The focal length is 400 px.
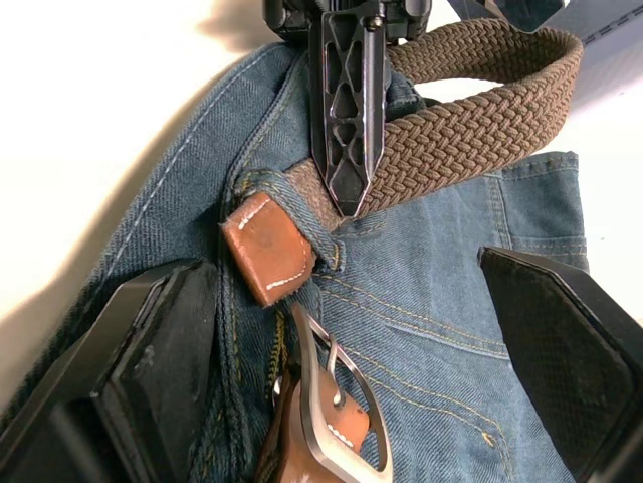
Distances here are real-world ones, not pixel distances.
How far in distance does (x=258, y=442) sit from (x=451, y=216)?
0.20 meters

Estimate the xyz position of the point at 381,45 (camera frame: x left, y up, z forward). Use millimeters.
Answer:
(-20, 68, 139)

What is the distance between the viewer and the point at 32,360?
0.250 feet

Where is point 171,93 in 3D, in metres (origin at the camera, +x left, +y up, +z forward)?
(0.050, 0.047, 0.127)

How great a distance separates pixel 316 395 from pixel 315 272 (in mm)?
57

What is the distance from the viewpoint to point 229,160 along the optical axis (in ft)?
0.40

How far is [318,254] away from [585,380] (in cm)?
7.9

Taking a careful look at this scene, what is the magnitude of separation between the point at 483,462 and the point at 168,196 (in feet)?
0.56

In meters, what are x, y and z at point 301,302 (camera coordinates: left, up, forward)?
(0.007, -0.020, 0.124)

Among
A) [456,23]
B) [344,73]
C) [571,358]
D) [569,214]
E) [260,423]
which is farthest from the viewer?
[569,214]

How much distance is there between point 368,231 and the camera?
6.98 inches

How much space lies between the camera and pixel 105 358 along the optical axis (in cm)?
5.8

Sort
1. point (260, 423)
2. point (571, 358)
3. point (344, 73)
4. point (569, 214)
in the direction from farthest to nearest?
point (569, 214) > point (344, 73) > point (260, 423) > point (571, 358)

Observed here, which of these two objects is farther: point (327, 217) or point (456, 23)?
point (456, 23)

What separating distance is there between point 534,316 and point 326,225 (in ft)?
0.27

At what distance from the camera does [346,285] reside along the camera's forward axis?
149mm

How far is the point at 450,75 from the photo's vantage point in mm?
216

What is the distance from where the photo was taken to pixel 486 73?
0.698ft

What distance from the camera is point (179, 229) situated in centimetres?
10.3

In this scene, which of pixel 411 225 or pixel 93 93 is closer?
pixel 93 93

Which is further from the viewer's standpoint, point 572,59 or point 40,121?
point 572,59

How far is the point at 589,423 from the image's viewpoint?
0.06 meters

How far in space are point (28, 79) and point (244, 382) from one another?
0.09 meters
